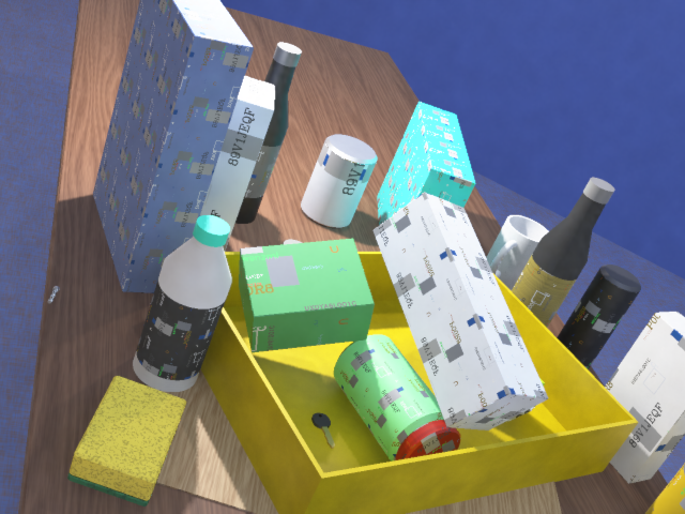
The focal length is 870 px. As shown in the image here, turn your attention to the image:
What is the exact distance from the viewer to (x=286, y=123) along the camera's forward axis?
1.06 m

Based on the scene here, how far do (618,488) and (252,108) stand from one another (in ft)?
1.84

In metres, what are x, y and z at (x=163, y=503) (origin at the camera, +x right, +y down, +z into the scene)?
(-0.145, 0.200, 0.701)

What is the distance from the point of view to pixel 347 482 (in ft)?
2.32

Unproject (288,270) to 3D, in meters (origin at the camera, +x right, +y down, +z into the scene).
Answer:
(-0.053, 0.013, 0.846)

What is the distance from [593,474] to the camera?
945 mm

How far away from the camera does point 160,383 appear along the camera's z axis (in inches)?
31.59

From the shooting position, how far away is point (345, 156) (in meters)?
1.14

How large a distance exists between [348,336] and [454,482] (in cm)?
17.0

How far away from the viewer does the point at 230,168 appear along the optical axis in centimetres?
95.8

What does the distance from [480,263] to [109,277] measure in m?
0.39

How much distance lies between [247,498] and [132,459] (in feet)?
0.36

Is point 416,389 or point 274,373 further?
point 274,373

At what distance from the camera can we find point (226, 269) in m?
0.77

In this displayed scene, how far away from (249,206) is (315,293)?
306mm

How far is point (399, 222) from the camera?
0.88 m

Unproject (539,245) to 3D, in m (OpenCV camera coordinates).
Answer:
(0.236, -0.013, 1.053)

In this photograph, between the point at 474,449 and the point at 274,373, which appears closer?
the point at 474,449

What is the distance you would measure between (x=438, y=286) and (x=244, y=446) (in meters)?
0.24

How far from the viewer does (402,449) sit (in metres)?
0.80
